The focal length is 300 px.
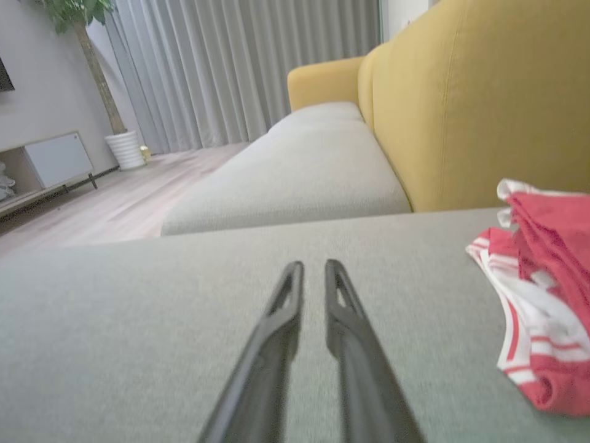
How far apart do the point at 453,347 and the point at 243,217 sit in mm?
506

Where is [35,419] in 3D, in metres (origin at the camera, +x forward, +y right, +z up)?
(0.204, -0.184, -0.140)

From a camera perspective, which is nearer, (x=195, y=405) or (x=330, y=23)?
(x=195, y=405)

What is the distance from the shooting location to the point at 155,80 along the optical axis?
372.9 centimetres

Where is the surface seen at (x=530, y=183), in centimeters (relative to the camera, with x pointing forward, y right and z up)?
(47.5, 38.4, 6.3)

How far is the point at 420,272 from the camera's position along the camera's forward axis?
275mm

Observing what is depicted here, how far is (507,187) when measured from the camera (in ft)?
0.774

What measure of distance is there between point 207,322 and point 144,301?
89 mm

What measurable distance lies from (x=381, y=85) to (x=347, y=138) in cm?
26.1

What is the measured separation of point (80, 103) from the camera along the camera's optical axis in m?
3.062

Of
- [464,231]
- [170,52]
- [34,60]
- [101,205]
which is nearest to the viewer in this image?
[464,231]

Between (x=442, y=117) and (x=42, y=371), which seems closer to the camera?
(x=42, y=371)

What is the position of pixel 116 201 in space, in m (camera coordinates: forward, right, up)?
(2.233, -1.272, 0.139)

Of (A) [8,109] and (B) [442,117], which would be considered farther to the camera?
(A) [8,109]

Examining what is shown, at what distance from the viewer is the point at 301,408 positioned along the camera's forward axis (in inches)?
6.93

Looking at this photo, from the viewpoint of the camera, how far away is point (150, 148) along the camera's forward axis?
4.083 meters

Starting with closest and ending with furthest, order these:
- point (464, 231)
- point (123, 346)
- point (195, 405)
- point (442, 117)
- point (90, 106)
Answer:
1. point (195, 405)
2. point (123, 346)
3. point (464, 231)
4. point (442, 117)
5. point (90, 106)

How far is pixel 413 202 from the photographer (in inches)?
24.78

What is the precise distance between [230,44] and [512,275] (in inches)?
153.81

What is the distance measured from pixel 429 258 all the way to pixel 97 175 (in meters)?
3.640

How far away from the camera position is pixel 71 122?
9.657ft

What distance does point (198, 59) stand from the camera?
11.713 ft

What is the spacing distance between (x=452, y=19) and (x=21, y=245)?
7.358ft
